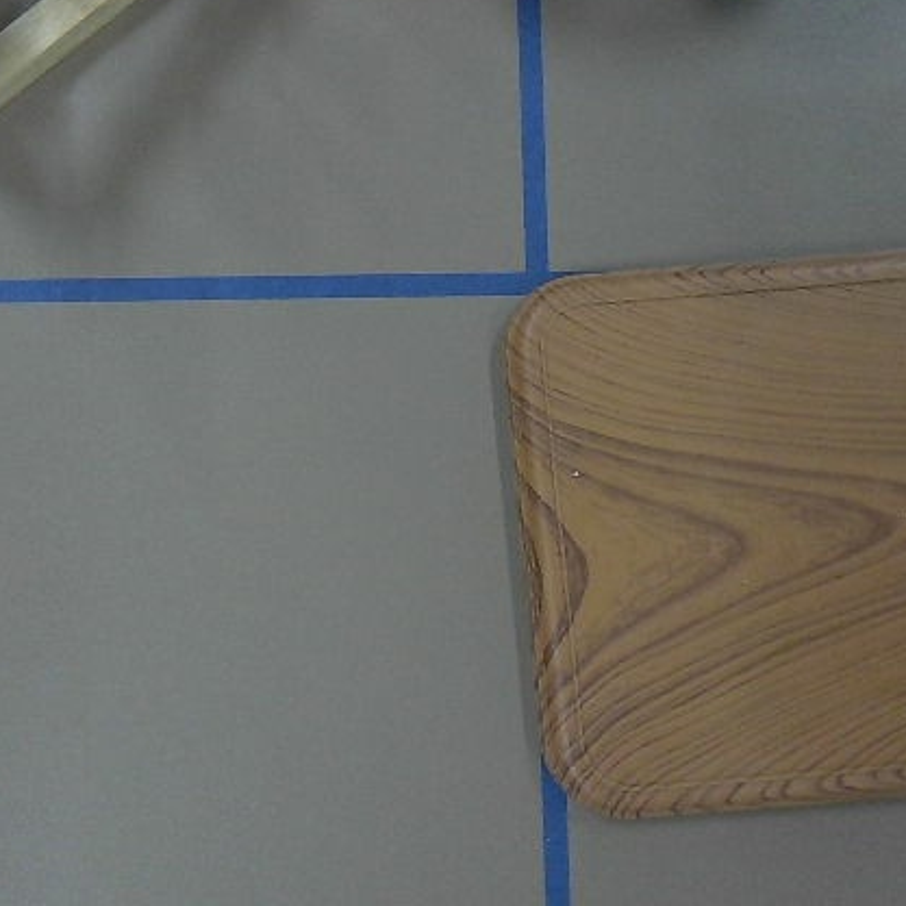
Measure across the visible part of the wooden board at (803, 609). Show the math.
Real span ≈ 21.3 cm
Edge pixels: (777, 264), (818, 801)
Span in pixels = √((818 − 777)² + (801 − 264)²) = 539 px
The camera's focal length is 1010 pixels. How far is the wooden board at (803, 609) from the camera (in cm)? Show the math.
Depth = focal length × real span / span in pixels = 1010 × 21.3 / 539 = 39.9 cm
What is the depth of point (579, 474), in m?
0.407
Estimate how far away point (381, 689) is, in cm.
41.0
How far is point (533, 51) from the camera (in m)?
0.441
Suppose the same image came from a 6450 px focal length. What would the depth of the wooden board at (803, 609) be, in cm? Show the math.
Depth = focal length × real span / span in pixels = 6450 × 21.3 / 539 = 254.9 cm
